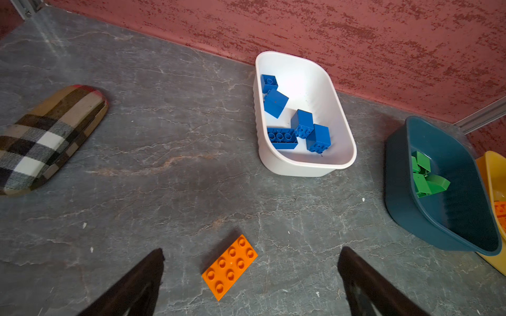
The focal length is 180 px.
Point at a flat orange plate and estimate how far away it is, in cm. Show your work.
Position in the image: (230, 266)
Edge pixels: (219, 257), (240, 276)
Span in pixels = √((240 − 219)² + (276 − 257)²) = 28 px
True span ≈ 3.3 cm
Distance = focal length × true span ÷ span in pixels = 180 × 3.3 ÷ 28 = 21.2 cm
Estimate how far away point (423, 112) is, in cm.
57.0
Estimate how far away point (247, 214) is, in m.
0.267
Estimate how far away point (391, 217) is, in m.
0.334
